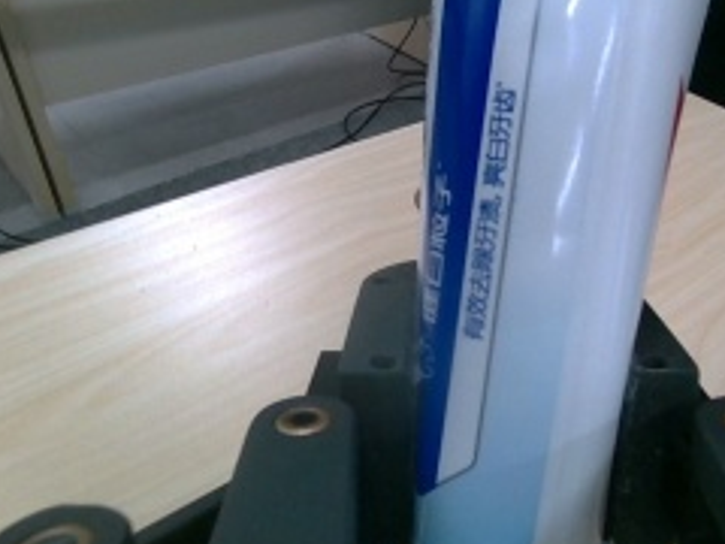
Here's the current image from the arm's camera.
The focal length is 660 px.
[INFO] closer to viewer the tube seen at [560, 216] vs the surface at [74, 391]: tube seen at [560, 216]
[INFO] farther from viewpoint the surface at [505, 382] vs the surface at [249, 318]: surface at [249, 318]
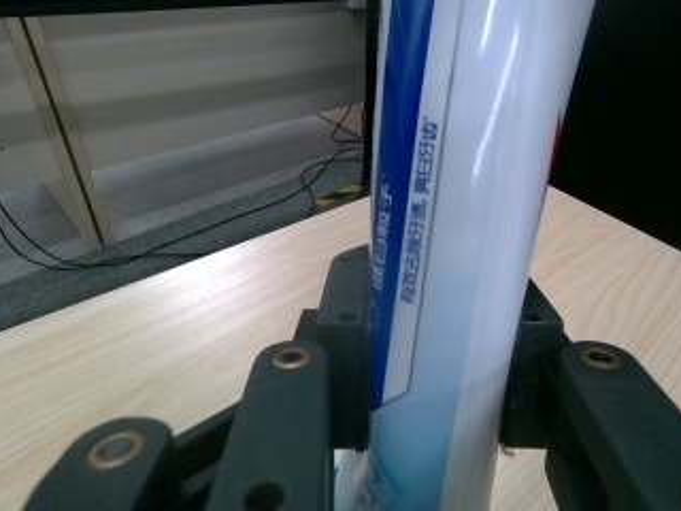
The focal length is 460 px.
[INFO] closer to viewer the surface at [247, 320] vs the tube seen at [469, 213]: tube seen at [469, 213]
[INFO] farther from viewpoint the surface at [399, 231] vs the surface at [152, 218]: surface at [152, 218]
